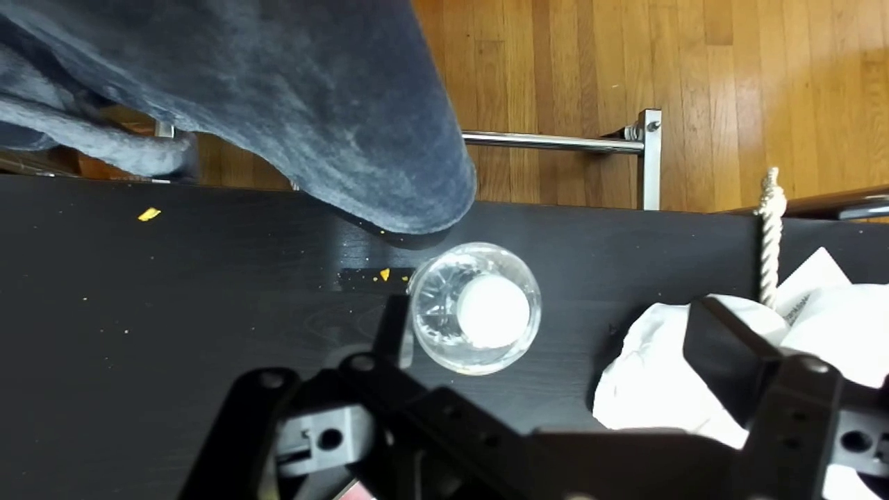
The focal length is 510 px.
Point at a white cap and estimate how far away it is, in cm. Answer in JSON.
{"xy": [492, 303], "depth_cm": 20.9}
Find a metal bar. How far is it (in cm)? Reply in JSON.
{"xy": [532, 141], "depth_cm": 78.5}
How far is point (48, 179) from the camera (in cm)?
38.1
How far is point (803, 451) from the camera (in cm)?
8.1
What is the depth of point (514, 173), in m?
0.89
